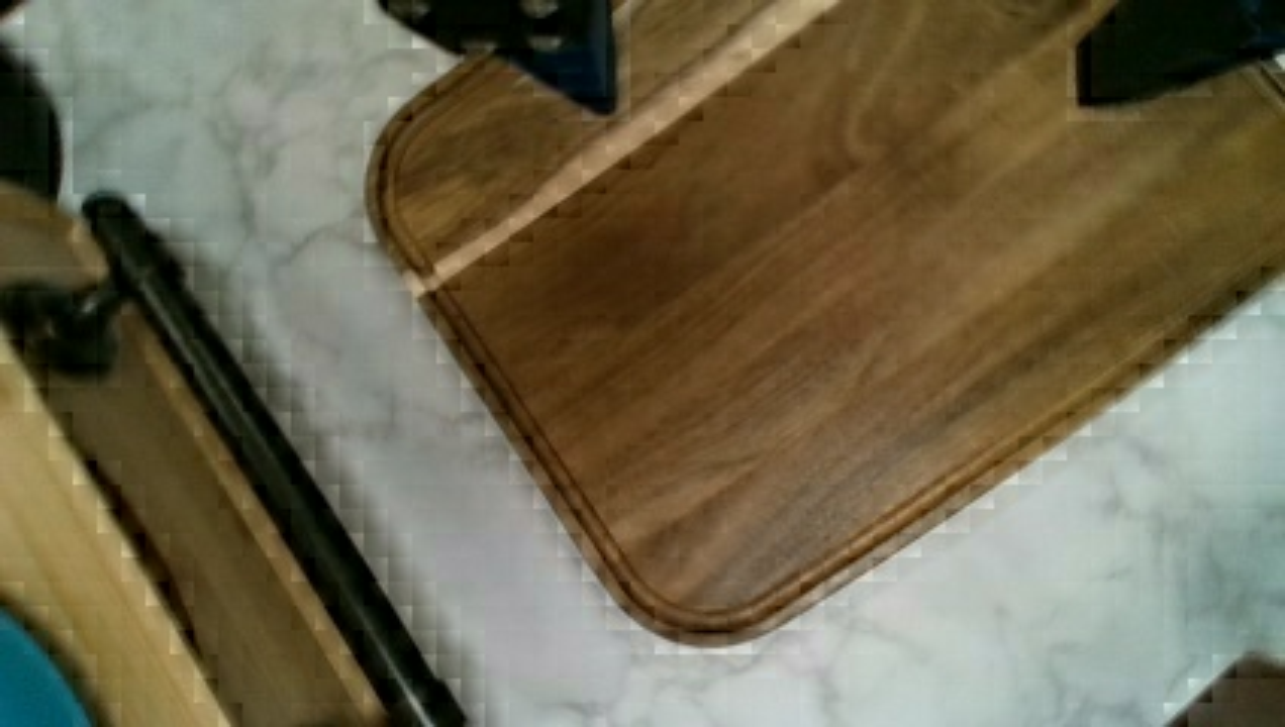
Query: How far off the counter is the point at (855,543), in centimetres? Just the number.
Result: 1.7
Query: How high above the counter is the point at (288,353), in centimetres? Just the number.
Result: 0.0
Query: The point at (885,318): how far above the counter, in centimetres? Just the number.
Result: 1.9
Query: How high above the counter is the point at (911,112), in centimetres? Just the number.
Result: 1.9
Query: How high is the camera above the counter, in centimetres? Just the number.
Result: 44.5
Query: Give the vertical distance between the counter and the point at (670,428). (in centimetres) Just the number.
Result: 1.6
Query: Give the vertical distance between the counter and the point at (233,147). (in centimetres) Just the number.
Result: 0.0
